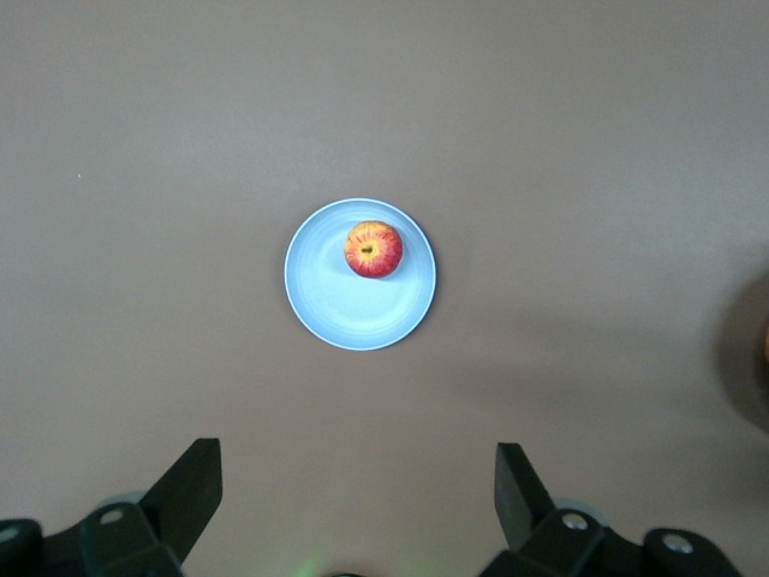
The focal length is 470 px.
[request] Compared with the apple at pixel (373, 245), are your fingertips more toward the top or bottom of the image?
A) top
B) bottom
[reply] B
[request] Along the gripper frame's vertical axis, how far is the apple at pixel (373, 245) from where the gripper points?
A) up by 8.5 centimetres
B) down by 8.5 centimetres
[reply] A
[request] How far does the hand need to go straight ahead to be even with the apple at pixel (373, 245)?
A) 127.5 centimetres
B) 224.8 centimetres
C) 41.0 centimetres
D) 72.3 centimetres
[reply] C
